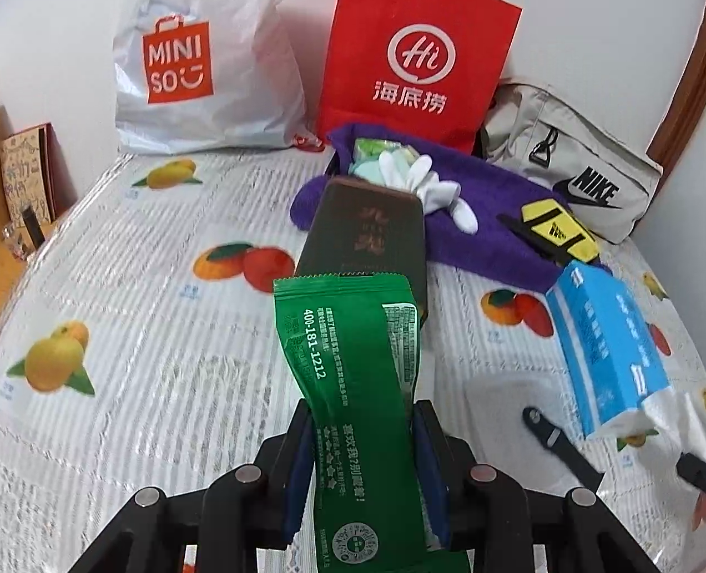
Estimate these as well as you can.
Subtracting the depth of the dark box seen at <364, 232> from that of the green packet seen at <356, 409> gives -113 millimeters.
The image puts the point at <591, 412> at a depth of 210 millimeters.
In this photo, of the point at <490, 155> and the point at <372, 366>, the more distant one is the point at <490, 155>.
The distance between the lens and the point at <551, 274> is 300 millimeters.
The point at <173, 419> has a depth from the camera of 172 millimeters.
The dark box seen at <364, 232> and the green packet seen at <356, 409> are 136 millimeters apart.
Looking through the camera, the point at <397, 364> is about 117 millimeters away.
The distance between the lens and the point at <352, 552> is 83 millimeters.
